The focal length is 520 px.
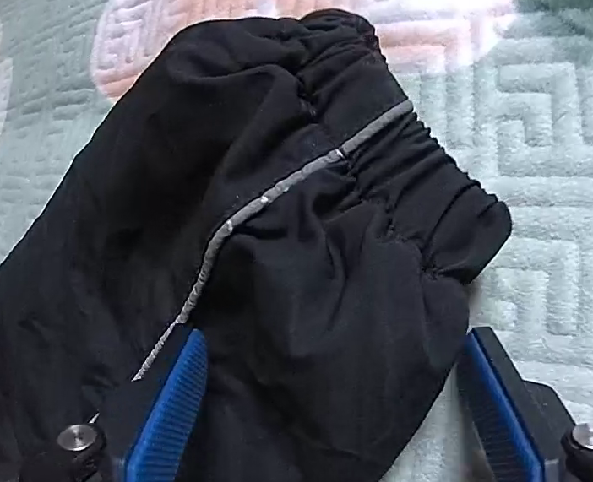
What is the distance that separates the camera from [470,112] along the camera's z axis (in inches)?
5.31

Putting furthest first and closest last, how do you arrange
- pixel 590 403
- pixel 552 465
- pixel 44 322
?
pixel 44 322, pixel 590 403, pixel 552 465

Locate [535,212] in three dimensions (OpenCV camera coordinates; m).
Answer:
(0.060, -0.007, 0.121)

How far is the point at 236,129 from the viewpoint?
0.14 meters

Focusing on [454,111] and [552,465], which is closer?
[552,465]

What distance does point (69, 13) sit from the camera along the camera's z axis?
266mm

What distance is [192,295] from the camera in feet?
0.46

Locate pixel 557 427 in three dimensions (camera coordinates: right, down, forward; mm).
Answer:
(45, 34, 79)

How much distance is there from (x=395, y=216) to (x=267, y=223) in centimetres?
3.1

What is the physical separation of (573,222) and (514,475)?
66 millimetres

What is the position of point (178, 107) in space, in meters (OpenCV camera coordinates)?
(-0.034, -0.037, 0.139)

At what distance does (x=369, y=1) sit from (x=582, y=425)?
0.14m

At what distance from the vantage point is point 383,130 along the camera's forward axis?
128 millimetres

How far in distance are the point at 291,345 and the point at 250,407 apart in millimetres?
24

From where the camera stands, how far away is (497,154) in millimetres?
129

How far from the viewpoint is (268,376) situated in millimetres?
122

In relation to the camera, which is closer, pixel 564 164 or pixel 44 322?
pixel 564 164

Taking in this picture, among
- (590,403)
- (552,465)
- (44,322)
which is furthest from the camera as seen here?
(44,322)

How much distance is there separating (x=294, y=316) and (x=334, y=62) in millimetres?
69

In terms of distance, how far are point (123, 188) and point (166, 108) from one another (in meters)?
0.03

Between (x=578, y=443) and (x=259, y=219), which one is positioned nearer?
(x=578, y=443)

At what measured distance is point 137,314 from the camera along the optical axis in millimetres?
160

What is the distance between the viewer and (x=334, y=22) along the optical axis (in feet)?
0.46
